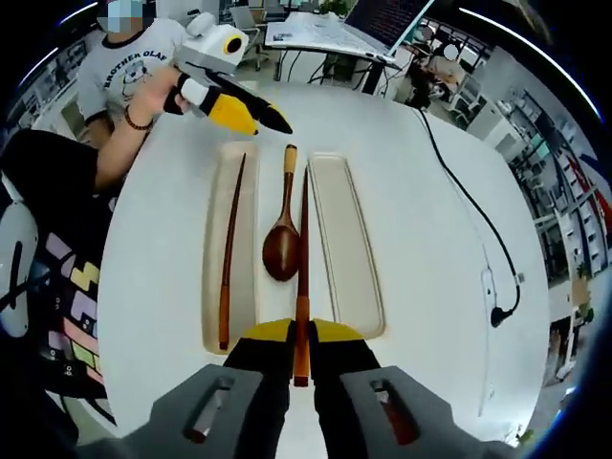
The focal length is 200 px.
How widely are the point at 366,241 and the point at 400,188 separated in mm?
112

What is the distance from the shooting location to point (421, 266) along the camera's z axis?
226mm

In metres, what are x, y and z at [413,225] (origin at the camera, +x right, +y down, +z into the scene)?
(0.152, -0.006, 0.250)

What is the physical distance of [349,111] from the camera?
1.123 ft

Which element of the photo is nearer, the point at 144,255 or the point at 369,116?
the point at 144,255

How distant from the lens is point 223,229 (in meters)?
0.207

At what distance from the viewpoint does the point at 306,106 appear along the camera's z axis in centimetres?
32.6

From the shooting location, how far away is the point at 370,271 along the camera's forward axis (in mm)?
212

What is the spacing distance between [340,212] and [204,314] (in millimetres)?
188

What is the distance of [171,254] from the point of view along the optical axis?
18.6 centimetres

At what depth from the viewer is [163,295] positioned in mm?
167

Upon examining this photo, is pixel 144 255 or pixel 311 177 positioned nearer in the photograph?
pixel 144 255

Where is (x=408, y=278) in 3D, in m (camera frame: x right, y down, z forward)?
(0.127, 0.060, 0.216)

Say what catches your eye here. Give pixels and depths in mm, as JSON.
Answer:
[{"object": "wooden spoon", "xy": [282, 239], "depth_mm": 197}, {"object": "white tabletop", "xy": [430, 316], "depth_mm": 199}]

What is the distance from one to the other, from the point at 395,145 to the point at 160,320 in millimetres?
432

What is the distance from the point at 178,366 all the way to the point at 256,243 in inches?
6.33

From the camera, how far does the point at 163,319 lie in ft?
0.514
